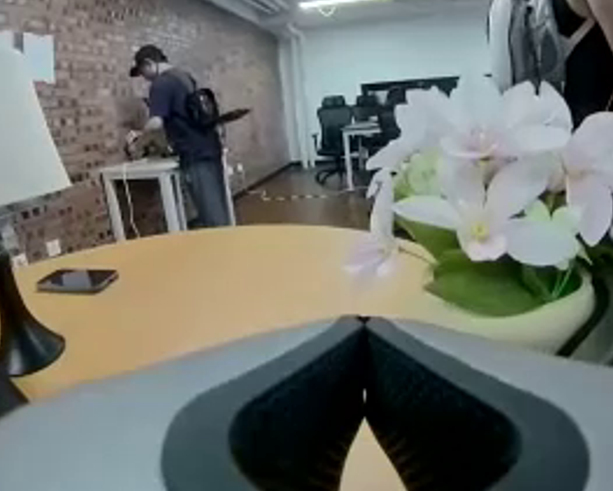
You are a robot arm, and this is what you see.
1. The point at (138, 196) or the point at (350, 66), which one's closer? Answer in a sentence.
The point at (138, 196) is nearer the lens.
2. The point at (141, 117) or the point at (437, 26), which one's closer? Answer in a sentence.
The point at (141, 117) is nearer the lens.
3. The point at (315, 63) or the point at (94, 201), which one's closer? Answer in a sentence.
The point at (94, 201) is nearer the lens.
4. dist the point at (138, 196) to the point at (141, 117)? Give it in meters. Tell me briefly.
About 0.63 metres.
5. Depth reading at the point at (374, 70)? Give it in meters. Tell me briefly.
4.56 metres.
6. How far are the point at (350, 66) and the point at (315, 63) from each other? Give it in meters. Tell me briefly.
About 0.54 metres, straight-line.
